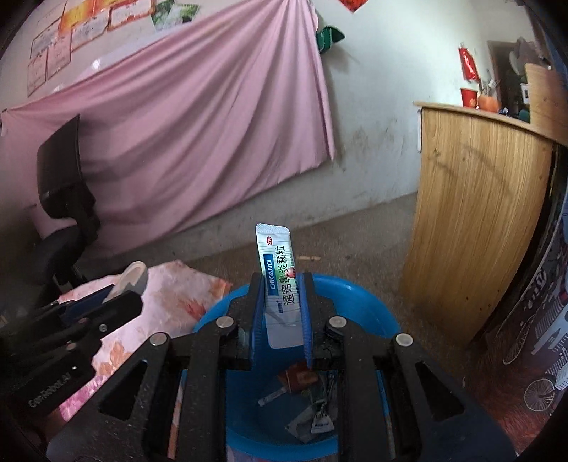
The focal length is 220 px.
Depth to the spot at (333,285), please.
30.8 centimeters
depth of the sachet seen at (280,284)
12.3 centimeters
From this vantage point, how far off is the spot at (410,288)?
70.0 centimeters
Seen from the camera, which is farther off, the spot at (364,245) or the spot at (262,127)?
the spot at (364,245)
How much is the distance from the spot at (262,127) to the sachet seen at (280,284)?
96.3 centimeters
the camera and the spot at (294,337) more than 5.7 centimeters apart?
yes
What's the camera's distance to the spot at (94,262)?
96.3 centimeters
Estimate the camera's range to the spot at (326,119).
100.2 centimeters
